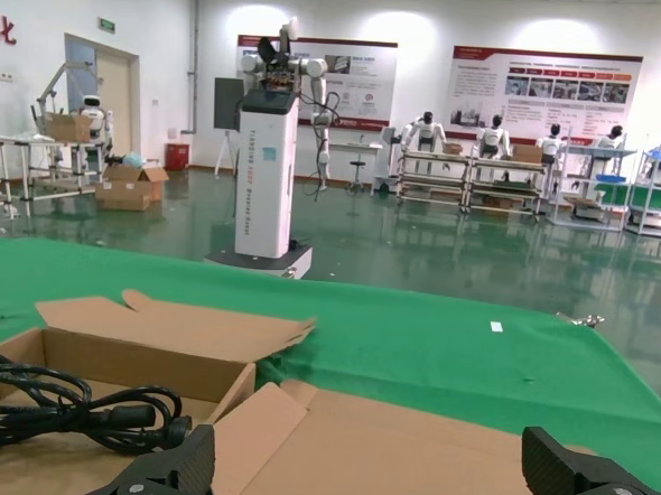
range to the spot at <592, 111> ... 603 centimetres
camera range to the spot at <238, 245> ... 269 centimetres
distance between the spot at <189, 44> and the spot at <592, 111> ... 611 centimetres
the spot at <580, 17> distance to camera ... 586 centimetres
